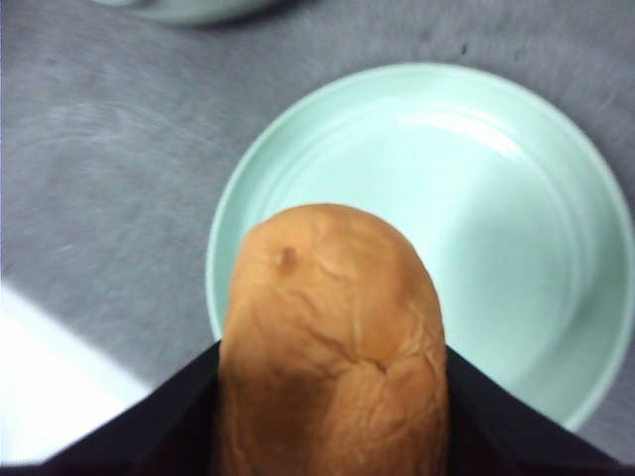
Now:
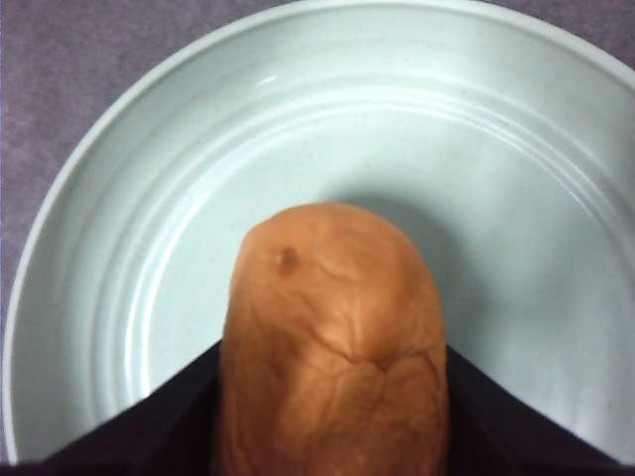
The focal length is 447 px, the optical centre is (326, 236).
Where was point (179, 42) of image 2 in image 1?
[312, 84]
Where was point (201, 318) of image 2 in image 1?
hidden
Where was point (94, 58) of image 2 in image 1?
[262, 91]
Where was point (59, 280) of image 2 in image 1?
[243, 203]
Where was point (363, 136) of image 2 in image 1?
[413, 136]
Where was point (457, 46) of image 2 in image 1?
[466, 90]
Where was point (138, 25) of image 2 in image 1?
[289, 74]
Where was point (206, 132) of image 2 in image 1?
[328, 130]
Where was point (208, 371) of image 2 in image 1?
on the gripper
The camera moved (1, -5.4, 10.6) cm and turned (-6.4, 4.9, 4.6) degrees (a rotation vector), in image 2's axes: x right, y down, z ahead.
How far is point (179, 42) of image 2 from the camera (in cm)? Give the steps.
Same point in image 1: (312, 84)
Lens distortion: small
Corrected for the turn = (312, 84) rotated by (6.4, -4.9, -4.6) degrees = (257, 28)
Disparity in x = 257 - 179 = 78 px
Pixels from centre = 257 - 326 = -69 px
Depth = (focal length * move right - pixels from centre * move ahead) / disparity = (447 * 1 - (-69) * 10.6) / 78 = (447 - (-731.4)) / 78 = 1178.4 / 78 = 15.1 cm
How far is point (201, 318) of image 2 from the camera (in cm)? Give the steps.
Same point in image 1: hidden, so can't triangulate
Depth ≈ 13.8 cm
